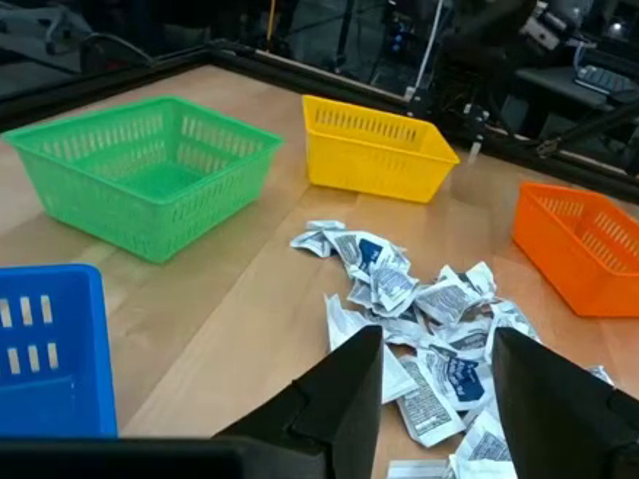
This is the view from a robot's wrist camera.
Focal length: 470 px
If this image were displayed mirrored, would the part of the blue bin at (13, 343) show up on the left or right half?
Right

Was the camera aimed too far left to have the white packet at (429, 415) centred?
Yes

